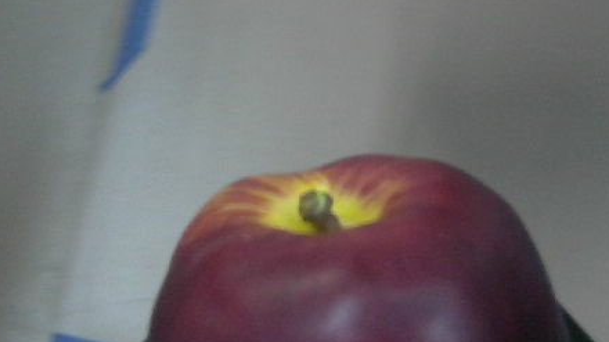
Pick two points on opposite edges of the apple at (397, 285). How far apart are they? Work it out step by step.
Real size ≈ 7.2 cm
Opposite edges: (162, 285), (550, 285)
Size in pixels = 550 − 162 = 388 px
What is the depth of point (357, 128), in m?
0.246
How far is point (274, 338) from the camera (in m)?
0.102
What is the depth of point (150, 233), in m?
0.253
